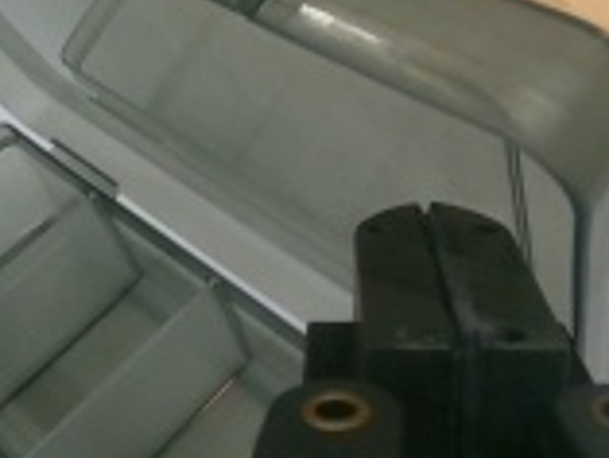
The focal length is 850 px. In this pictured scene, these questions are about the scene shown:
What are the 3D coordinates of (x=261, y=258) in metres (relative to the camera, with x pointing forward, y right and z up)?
(0.261, -0.013, -0.009)

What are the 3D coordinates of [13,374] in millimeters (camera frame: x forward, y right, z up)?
(244, -82, -42)

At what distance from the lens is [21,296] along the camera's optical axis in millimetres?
232

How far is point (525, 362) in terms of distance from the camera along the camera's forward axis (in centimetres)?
7.6

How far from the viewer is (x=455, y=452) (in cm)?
7.8

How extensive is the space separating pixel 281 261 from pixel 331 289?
0.019 meters

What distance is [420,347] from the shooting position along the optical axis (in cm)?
7.8

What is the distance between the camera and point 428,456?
7.8 cm

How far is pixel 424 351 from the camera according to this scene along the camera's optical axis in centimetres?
7.8

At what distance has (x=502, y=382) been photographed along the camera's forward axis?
7.6 centimetres

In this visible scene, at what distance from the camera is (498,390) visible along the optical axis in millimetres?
76

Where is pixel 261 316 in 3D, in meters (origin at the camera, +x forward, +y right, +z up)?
(0.211, -0.010, -0.022)

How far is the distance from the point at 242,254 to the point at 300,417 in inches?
7.68

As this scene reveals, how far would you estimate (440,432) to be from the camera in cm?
7.8
